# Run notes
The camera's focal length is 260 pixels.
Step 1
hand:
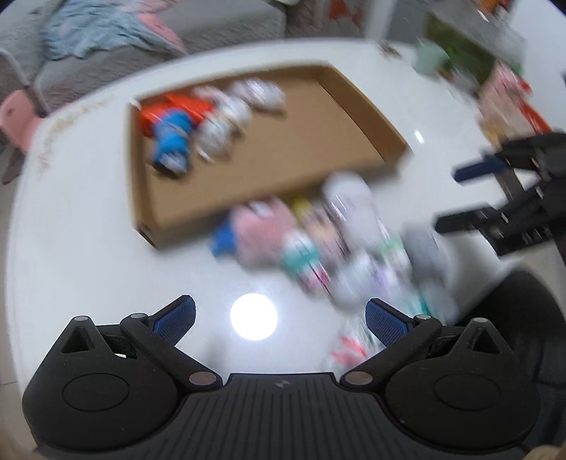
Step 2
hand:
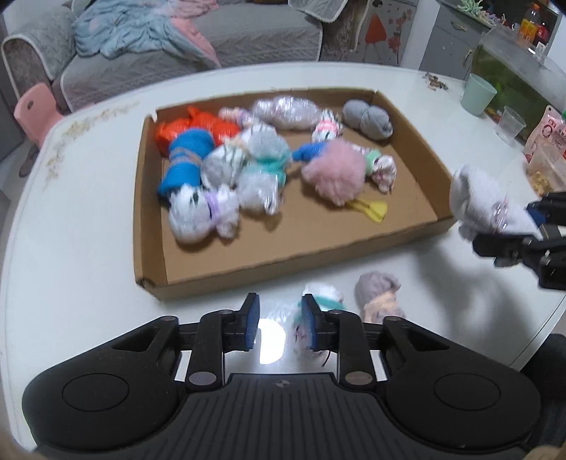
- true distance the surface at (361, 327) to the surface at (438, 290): 0.19 m.
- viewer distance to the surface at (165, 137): 0.27 m.
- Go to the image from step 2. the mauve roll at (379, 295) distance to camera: 0.20 m.
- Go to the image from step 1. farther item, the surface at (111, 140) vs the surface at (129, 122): The surface at (111, 140).
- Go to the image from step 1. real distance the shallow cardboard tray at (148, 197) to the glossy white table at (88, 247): 0.10 m.
